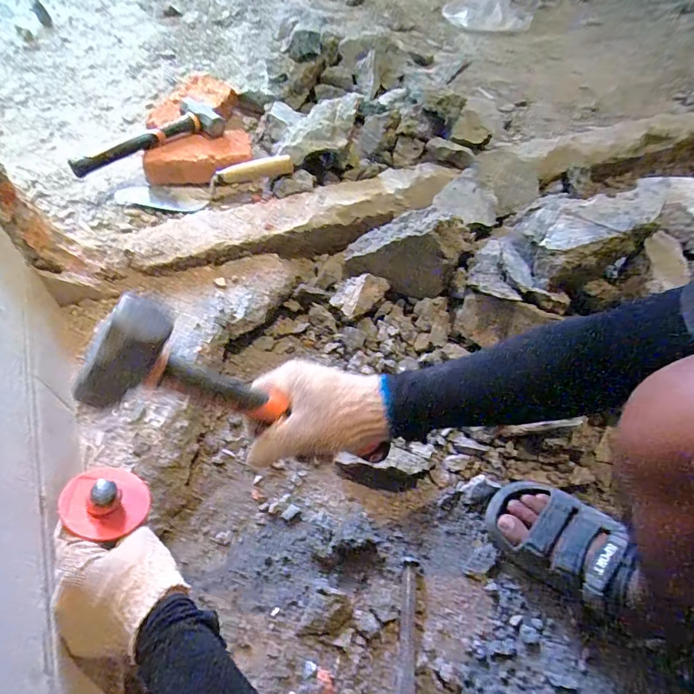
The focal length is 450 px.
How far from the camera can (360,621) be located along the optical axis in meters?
0.541

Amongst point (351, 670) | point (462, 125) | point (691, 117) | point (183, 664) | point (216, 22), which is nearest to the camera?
point (183, 664)

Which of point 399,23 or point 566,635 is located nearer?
point 566,635

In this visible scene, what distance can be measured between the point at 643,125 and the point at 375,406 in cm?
107.8

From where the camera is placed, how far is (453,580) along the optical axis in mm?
584

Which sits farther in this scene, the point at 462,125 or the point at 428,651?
the point at 462,125

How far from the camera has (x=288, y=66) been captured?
37.61 inches

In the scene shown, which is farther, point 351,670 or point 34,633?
point 351,670

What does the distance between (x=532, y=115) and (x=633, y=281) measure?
0.601 meters

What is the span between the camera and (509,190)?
846 mm

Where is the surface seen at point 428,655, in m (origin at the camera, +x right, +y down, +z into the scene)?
(0.097, 0.366, 0.530)

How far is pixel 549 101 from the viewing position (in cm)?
112.4

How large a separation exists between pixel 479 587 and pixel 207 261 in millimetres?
639

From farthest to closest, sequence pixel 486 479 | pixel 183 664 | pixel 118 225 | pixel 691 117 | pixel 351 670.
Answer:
pixel 691 117 > pixel 118 225 > pixel 486 479 > pixel 351 670 > pixel 183 664

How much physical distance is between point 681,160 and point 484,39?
0.659 meters

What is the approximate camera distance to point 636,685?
1.717ft

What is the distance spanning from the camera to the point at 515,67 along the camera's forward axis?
1.248m

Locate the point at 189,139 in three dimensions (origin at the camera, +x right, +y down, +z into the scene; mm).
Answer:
(-305, -402, 866)

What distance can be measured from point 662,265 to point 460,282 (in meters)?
0.304

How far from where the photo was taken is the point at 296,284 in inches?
31.21

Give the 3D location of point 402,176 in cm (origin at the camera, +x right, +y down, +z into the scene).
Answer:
(11.0, -33.8, 88.9)

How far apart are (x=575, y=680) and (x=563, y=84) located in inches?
50.42

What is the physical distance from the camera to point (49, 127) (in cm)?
93.9
